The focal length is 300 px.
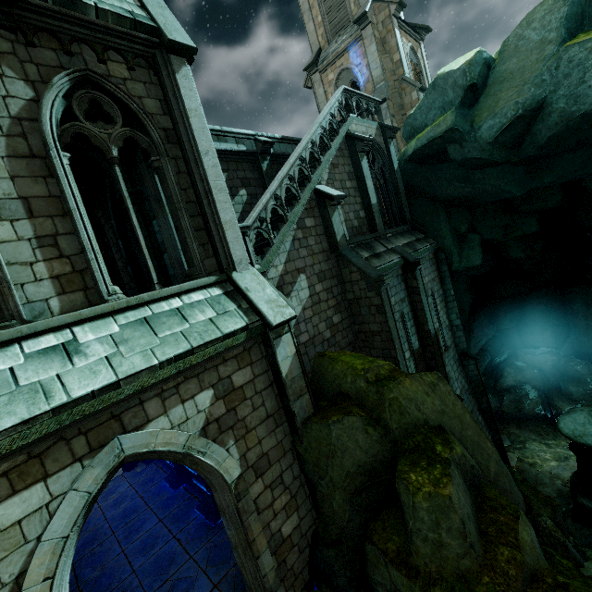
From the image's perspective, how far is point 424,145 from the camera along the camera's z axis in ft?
40.3

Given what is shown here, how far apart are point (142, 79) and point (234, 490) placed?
8835 mm

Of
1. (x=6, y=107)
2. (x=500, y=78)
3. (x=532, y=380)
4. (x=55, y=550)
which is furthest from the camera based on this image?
(x=532, y=380)

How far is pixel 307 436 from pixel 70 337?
16.7 ft

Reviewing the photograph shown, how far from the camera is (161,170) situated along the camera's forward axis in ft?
21.2

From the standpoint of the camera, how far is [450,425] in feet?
21.4

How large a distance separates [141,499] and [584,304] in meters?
26.3

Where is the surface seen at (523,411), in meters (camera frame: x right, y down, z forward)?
(15.88, 8.05, 20.70)

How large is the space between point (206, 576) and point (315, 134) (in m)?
14.4

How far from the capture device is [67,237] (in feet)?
17.0

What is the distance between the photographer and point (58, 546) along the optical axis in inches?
158

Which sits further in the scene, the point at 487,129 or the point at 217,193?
the point at 487,129

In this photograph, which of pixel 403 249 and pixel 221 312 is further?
pixel 403 249

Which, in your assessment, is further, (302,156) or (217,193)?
(302,156)

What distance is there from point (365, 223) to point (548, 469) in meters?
17.2

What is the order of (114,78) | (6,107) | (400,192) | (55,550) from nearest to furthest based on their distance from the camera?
(55,550) → (6,107) → (114,78) → (400,192)

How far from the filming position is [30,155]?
4.97m

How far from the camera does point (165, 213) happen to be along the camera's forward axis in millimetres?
8734

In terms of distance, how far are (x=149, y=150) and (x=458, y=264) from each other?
14.8 m

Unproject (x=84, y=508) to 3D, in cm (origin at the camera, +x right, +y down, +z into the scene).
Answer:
(-302, 303, 423)

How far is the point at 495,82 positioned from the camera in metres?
9.80

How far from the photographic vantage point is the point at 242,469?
20.1 ft

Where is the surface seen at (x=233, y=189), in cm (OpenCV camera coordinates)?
(-244, -418, 1158)
